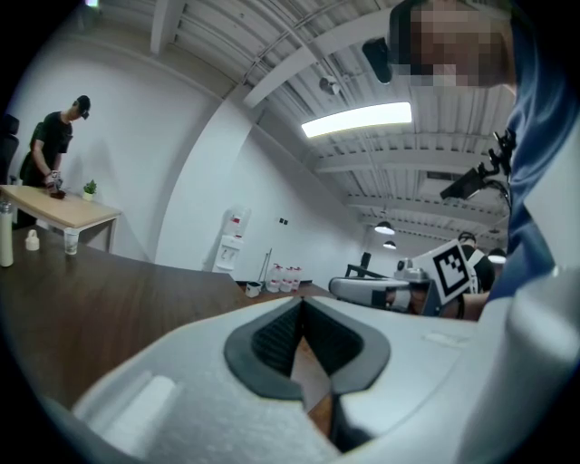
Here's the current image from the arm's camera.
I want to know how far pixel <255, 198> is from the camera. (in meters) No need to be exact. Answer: 2.1 metres
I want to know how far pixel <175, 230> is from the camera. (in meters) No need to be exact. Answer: 1.2 metres
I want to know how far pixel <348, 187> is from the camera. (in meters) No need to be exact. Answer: 3.5 metres
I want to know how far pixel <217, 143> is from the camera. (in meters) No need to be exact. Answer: 1.3 metres
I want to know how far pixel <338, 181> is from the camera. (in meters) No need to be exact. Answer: 3.4 metres
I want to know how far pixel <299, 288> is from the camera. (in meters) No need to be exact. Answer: 3.0 metres
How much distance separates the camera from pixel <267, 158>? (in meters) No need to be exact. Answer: 2.0 metres
